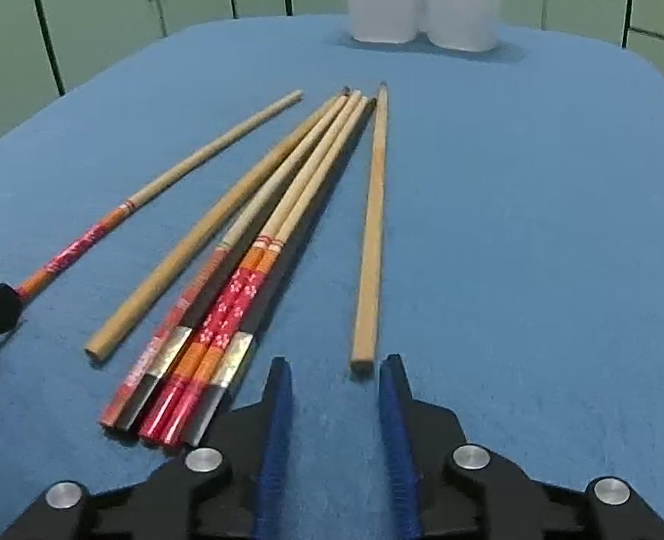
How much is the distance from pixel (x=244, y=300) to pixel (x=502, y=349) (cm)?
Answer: ~8.5 centimeters
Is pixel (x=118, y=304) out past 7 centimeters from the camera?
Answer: yes
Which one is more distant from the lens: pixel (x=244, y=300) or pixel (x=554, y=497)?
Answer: pixel (x=244, y=300)
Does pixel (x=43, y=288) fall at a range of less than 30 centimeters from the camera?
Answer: yes
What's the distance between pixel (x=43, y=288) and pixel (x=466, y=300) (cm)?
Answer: ~17.2 centimeters
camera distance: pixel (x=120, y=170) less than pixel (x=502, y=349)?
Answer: no
